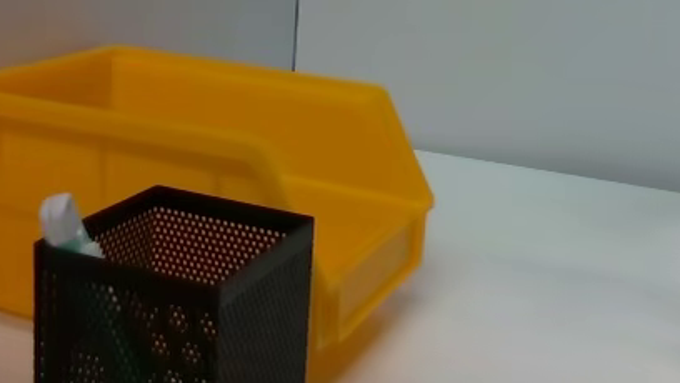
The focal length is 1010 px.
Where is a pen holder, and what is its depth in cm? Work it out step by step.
Pixel: (174, 338)
Edge pixels: (35, 313), (307, 313)
Size in pixels = 307 - 35 = 272 px
Real size ≈ 9.6 cm
Depth = focal length × real size / size in pixels = 1010 × 9.6 / 272 = 35.6 cm
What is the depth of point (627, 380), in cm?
50.4
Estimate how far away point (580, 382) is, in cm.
49.9
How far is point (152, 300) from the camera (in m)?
0.328
